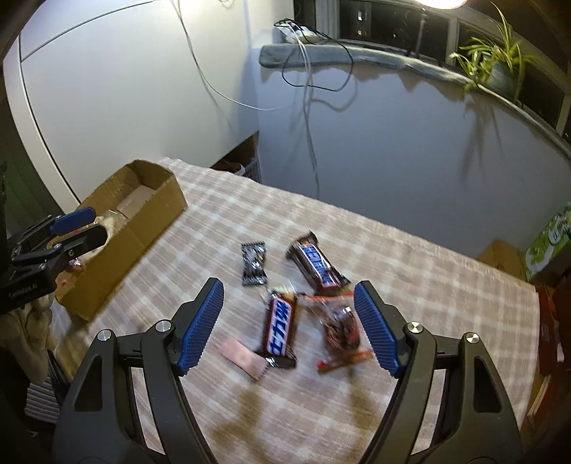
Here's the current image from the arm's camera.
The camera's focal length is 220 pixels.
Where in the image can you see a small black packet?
(253, 264)

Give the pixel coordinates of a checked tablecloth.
(410, 271)

